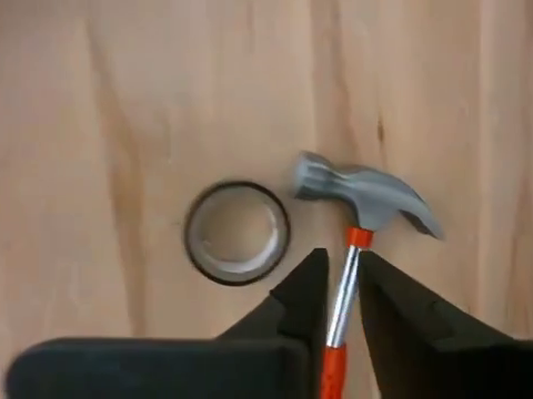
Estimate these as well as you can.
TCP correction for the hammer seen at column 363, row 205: right by 0.5 inches, up by 0.1 inches
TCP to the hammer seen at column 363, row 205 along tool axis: 1.7 inches
